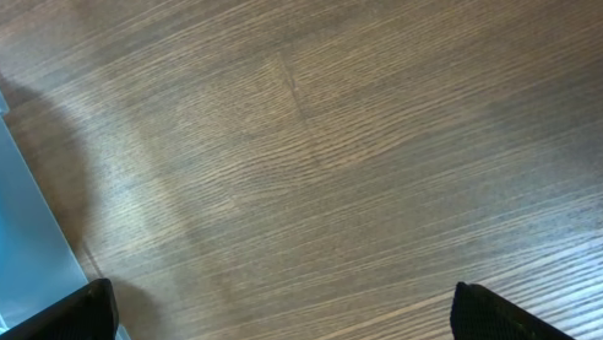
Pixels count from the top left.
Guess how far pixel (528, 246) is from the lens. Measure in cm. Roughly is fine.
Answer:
Pixel (528, 246) sits about 30 centimeters away.
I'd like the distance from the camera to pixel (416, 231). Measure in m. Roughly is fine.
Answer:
0.31 meters or so.
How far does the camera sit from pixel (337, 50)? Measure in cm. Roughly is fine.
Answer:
Roughly 30 centimeters.
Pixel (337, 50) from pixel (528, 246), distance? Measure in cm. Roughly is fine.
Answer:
Approximately 21 centimeters.
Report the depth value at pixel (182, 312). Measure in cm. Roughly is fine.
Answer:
I'd say 33 centimeters.
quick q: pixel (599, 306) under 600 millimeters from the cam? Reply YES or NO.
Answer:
YES
